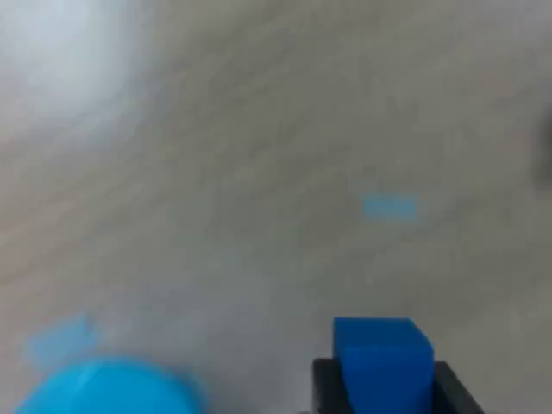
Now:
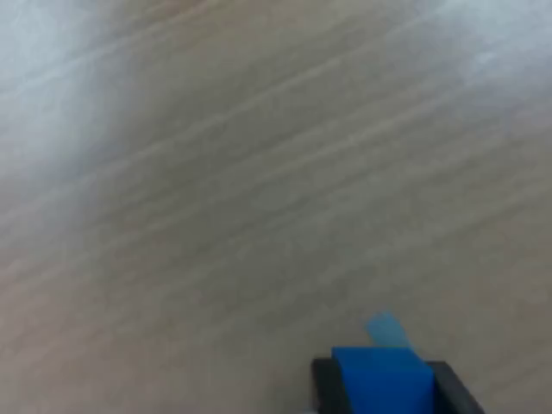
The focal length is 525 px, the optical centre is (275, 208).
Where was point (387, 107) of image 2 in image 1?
out of view
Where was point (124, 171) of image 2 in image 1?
out of view
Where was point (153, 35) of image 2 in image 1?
out of view
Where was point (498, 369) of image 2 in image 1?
out of view
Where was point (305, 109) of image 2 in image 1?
out of view
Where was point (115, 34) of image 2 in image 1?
out of view
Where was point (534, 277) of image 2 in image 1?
out of view
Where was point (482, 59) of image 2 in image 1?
out of view
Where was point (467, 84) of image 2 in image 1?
out of view
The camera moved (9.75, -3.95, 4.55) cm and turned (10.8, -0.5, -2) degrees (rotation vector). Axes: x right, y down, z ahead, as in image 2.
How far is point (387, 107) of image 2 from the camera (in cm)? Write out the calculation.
In image 1: out of view, so can't triangulate
Depth by eye ≈ 18.0 cm
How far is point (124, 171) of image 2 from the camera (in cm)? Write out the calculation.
In image 1: out of view, so can't triangulate
Depth by eye ≈ 18.0 cm
